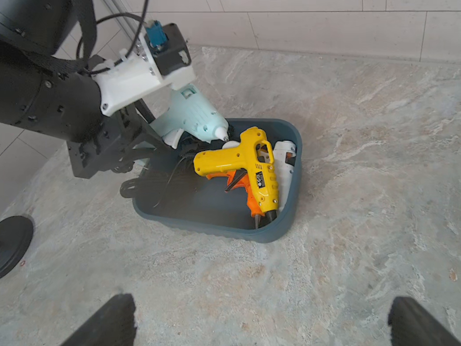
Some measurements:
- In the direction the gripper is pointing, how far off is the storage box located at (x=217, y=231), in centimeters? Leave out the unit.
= 24.7
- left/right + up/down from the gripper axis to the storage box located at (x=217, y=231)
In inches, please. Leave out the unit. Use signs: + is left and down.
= (2.4, 7.8)
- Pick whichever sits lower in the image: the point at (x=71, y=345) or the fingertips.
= the point at (x=71, y=345)
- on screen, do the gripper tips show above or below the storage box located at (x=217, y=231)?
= below
